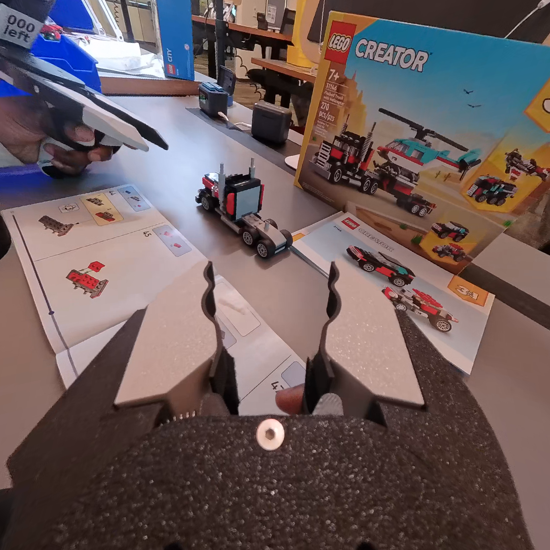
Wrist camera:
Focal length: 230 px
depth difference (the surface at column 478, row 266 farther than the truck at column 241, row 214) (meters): 0.04
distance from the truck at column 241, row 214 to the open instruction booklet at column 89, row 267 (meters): 0.15
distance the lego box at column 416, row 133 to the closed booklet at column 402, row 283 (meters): 0.15
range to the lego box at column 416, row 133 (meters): 0.24
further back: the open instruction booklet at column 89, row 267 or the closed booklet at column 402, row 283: closed booklet
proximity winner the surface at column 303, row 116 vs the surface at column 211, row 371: surface at column 211, row 371
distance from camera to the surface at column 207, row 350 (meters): 0.07
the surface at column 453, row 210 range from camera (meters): 0.25
